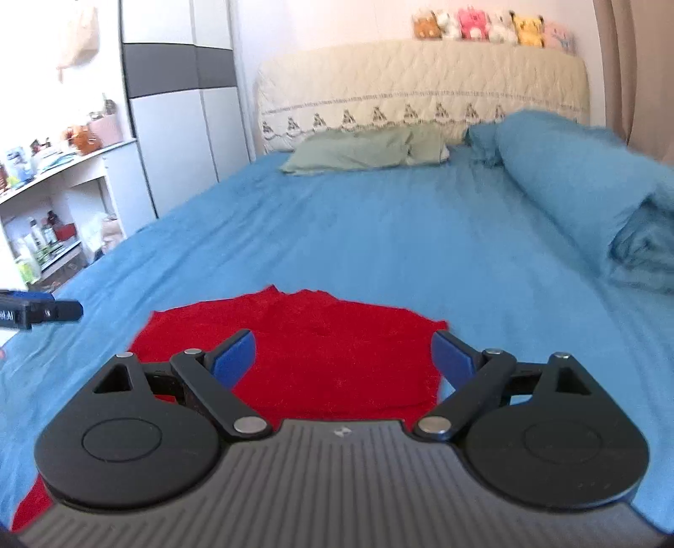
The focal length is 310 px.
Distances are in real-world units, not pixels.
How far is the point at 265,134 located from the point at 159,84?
2.210ft

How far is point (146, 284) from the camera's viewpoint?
0.55 metres

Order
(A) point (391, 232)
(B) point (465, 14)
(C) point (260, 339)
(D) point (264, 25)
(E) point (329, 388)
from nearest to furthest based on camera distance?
1. (E) point (329, 388)
2. (C) point (260, 339)
3. (A) point (391, 232)
4. (B) point (465, 14)
5. (D) point (264, 25)

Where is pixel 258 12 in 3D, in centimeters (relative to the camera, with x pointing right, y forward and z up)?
(-49.7, 135.7, 152.6)

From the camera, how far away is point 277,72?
1431 mm

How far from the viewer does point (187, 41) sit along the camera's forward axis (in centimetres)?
111.1

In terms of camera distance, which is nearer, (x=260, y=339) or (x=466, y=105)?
(x=260, y=339)

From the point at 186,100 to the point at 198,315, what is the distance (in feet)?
4.13

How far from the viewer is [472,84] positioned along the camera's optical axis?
45.92 inches

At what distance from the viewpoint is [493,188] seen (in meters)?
0.74

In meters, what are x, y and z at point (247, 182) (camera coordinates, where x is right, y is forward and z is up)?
(-0.361, 1.139, 0.329)

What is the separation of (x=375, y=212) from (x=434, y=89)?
0.93 meters

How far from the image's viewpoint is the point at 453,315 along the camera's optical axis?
36.5cm

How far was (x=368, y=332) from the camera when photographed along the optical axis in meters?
0.36

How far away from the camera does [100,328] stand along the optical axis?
431mm

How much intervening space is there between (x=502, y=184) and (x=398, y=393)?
0.72 m

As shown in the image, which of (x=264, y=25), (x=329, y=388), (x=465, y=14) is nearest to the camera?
(x=329, y=388)

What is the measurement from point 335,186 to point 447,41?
98.1cm

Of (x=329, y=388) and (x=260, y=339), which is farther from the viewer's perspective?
(x=260, y=339)

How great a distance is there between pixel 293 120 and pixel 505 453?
1.68 metres

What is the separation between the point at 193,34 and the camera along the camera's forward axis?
1142mm

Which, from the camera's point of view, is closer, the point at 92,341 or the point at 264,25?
the point at 92,341

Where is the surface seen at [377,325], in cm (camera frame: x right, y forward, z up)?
(4.2, 36.9, -6.8)
